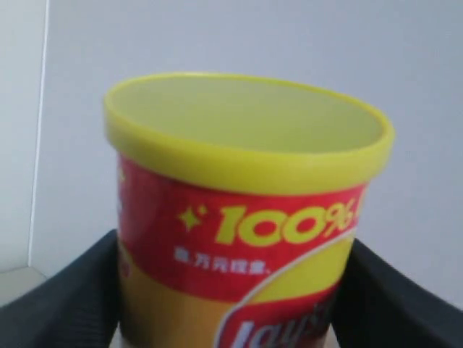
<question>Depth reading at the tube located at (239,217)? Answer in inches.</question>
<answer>2.8 in.</answer>
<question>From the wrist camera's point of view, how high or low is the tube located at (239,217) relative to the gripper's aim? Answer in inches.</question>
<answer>Up: 1.4 in.</answer>
